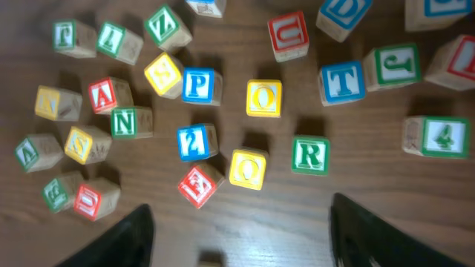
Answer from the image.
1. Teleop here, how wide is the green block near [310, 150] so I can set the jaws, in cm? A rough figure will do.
3 cm
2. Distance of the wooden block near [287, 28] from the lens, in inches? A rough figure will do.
8 in
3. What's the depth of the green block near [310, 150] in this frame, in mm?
203 mm
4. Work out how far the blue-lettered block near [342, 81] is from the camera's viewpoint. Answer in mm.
195 mm
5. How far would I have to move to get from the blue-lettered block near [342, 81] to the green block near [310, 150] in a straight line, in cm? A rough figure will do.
6 cm
